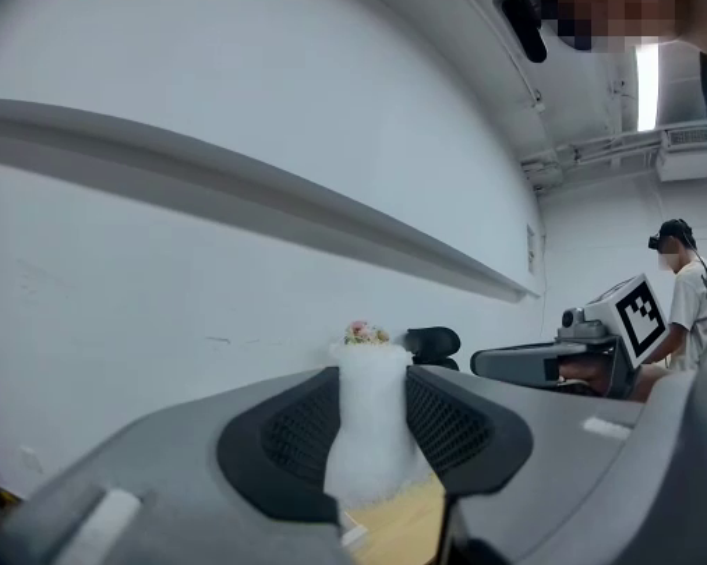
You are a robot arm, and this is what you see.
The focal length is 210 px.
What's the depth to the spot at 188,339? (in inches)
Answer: ~22.4in
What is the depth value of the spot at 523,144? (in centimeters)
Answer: ~201.1cm
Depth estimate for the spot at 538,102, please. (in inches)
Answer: ~45.5in
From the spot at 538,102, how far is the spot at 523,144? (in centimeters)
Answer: ~103.4cm
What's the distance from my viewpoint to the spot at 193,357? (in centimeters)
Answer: ~57.4cm
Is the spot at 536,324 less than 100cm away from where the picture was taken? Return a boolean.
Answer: false
